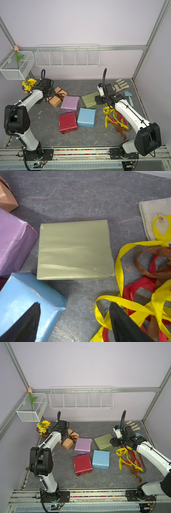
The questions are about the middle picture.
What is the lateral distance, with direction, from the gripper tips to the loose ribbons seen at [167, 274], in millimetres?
About 230 mm to the right.
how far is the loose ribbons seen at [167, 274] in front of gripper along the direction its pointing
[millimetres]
Around 130 mm to go.
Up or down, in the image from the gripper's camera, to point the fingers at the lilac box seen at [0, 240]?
Up in the wrist-cam view.
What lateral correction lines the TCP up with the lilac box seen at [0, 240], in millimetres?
It's 181 mm to the left.
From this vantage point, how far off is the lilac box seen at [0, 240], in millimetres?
Estimated at 232 mm.
